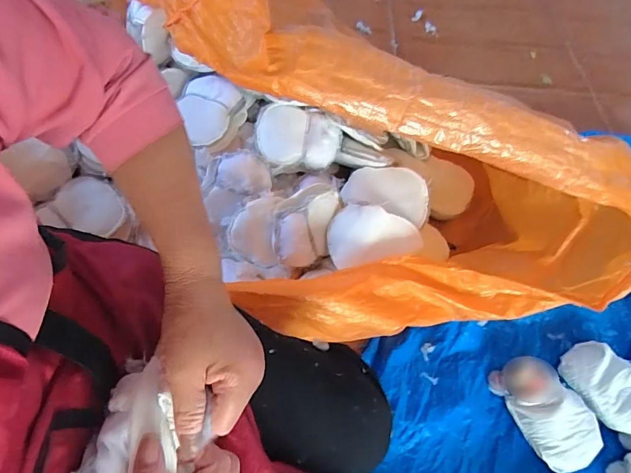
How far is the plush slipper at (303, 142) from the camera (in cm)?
86.5
